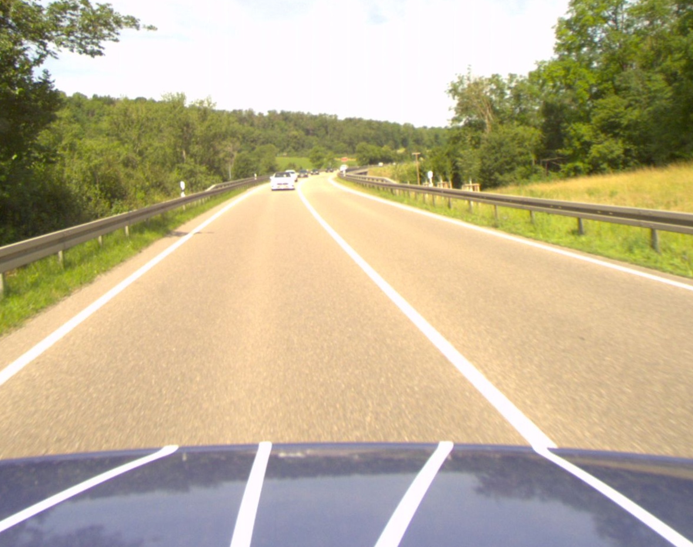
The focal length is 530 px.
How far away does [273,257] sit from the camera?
1034 centimetres

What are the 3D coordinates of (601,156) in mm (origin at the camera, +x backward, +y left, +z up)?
(-51345, -22540, 10959)

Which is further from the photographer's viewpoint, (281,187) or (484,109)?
(484,109)

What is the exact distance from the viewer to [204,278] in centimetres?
843

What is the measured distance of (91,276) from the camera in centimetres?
828

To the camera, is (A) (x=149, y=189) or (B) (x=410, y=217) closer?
(B) (x=410, y=217)

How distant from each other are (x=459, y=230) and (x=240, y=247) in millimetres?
6150

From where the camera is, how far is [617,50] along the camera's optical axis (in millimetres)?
58549

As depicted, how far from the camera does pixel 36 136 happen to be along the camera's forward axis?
37.4ft

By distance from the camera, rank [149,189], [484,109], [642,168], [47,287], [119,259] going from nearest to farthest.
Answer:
1. [47,287]
2. [119,259]
3. [149,189]
4. [642,168]
5. [484,109]

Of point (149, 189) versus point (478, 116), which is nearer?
point (149, 189)

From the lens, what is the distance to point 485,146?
6713 centimetres

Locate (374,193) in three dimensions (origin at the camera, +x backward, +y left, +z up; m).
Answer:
(-33.86, -1.54, 5.10)

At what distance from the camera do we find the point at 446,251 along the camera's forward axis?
11.3 m

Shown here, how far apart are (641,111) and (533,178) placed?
13138 mm

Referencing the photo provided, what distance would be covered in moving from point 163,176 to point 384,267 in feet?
82.5

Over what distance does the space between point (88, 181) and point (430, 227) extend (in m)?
14.1

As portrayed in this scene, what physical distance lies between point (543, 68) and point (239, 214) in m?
50.4

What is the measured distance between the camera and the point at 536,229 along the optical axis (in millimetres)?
12153

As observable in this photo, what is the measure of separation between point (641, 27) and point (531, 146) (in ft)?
56.7

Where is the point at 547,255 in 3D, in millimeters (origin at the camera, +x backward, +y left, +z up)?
(-10700, -3619, 409)

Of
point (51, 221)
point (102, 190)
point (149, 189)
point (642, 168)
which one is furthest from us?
point (642, 168)

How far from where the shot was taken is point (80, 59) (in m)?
9.89
